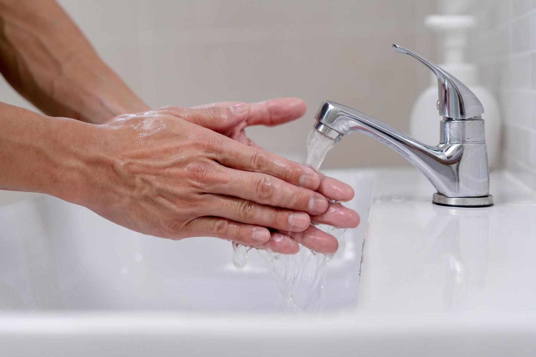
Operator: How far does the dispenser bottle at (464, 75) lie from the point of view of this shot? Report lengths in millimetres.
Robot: 806
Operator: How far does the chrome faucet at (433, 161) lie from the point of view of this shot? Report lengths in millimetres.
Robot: 629
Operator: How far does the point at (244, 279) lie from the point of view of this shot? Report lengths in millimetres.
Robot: 812
